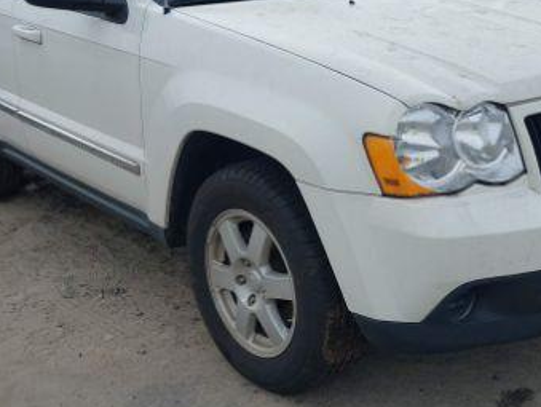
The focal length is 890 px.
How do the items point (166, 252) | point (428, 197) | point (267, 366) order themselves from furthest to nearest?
1. point (166, 252)
2. point (267, 366)
3. point (428, 197)

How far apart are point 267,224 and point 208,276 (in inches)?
20.1

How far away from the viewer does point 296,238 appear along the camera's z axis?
280 centimetres

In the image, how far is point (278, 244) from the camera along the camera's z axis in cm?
289

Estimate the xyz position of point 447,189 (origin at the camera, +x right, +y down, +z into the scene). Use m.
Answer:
(0.51, -0.04, 2.53)

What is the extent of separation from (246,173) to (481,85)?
843 mm

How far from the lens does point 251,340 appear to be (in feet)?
10.6

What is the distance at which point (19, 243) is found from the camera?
4859 mm

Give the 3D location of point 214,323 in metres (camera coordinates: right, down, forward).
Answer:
(-0.21, 0.45, 3.39)

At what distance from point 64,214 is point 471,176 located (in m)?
3.24

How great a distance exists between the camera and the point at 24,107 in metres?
4.41

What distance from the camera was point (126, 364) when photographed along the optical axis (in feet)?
11.6

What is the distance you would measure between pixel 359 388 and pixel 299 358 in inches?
15.8

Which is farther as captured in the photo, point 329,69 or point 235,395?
point 235,395

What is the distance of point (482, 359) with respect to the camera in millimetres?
3408

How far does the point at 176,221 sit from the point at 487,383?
1329 mm

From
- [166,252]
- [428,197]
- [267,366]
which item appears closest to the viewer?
[428,197]

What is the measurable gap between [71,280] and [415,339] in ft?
7.26

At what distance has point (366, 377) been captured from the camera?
3.33 meters

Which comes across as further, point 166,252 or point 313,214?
point 166,252

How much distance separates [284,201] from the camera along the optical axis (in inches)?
112

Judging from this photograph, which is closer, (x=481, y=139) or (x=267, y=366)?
(x=481, y=139)

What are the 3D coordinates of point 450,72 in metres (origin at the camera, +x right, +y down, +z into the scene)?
(0.55, -0.40, 2.66)
